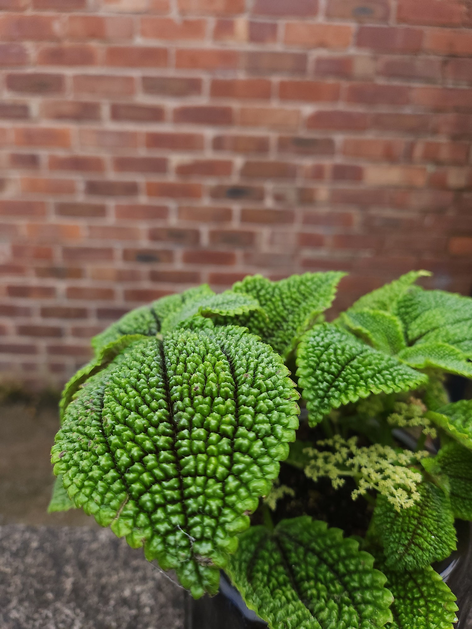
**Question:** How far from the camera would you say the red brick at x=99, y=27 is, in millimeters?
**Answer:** 1946 mm.

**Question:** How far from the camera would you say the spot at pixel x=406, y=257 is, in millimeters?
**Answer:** 2239 mm.

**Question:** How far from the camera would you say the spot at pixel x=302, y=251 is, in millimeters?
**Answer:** 2249 mm.

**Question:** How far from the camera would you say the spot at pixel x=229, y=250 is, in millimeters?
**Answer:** 2254 mm.

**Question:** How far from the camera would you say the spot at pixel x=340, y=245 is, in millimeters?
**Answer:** 2236 mm.

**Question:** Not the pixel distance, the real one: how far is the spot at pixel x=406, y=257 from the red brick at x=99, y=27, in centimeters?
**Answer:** 131.2 cm.

